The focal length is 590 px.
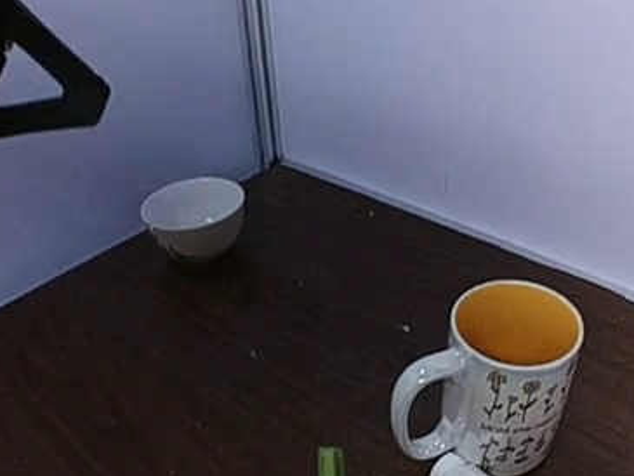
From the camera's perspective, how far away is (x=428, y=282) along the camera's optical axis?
0.597m

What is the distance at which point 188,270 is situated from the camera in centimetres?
64.6

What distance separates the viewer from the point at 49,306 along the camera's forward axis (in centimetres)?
60.4

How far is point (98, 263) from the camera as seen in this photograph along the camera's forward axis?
0.673 m

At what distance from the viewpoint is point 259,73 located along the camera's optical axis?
83.8 cm

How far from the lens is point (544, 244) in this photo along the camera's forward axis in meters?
0.628

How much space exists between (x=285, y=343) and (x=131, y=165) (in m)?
0.361

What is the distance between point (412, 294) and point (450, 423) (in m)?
0.208

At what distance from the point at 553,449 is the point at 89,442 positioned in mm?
369

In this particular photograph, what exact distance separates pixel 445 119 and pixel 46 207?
493 millimetres

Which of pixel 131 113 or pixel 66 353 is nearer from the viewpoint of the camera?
pixel 66 353

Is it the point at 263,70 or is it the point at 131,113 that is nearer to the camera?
the point at 131,113

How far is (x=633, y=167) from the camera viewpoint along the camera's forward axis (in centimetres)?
51.8

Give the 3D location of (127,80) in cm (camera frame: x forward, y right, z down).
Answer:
(70.3, -23.9, -19.8)

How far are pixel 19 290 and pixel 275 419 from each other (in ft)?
1.368

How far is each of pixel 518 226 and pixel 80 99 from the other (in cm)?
55.1

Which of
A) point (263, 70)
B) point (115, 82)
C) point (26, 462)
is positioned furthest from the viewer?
point (263, 70)

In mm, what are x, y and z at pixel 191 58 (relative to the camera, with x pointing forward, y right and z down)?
(762, -169, -243)

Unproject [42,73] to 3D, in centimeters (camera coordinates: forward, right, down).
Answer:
(61.5, -31.7, -19.0)

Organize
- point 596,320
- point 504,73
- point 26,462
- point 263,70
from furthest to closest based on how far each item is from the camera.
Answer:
point 263,70 > point 504,73 > point 596,320 > point 26,462

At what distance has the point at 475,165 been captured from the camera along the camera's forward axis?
65.7 centimetres

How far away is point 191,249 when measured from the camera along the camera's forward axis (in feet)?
2.038

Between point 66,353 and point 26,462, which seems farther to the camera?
point 66,353
